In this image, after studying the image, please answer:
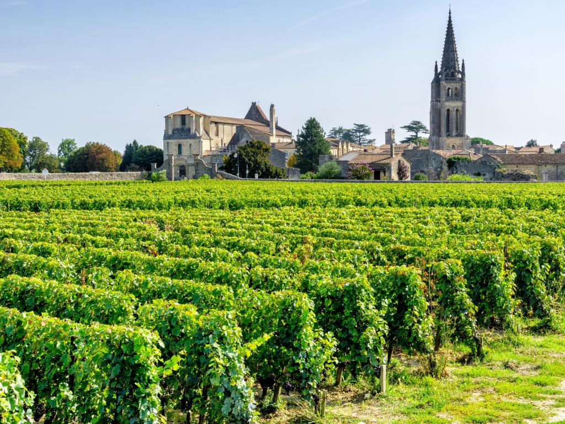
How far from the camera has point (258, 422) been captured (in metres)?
7.91

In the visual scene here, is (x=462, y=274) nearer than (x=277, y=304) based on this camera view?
No

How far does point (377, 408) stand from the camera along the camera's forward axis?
868 centimetres

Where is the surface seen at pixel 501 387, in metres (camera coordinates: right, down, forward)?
(3.25, 2.61, 9.18)

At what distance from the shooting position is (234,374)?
23.1 feet

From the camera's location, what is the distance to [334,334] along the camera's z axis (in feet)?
30.1

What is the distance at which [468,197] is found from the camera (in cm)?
3175

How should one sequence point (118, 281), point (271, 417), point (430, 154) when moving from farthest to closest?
point (430, 154), point (118, 281), point (271, 417)

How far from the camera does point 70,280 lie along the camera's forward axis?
439 inches

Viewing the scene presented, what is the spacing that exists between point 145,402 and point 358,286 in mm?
3788

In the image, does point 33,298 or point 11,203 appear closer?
point 33,298

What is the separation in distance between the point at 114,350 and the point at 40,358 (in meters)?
1.07

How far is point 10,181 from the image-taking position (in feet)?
172

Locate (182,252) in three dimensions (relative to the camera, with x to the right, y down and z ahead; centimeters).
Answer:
(-224, 90, 1385)

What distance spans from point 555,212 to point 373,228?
1140 centimetres

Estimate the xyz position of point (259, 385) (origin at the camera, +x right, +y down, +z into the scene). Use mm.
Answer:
(-359, 2718, 9664)

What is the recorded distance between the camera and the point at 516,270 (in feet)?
41.0

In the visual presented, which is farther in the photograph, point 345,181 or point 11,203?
point 345,181

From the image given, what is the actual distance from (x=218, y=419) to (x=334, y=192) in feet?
99.5

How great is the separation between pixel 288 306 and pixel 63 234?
1020 cm

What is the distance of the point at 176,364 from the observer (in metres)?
7.16

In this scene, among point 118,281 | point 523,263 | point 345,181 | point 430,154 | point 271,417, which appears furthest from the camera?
point 430,154

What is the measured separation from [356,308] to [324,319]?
519 millimetres
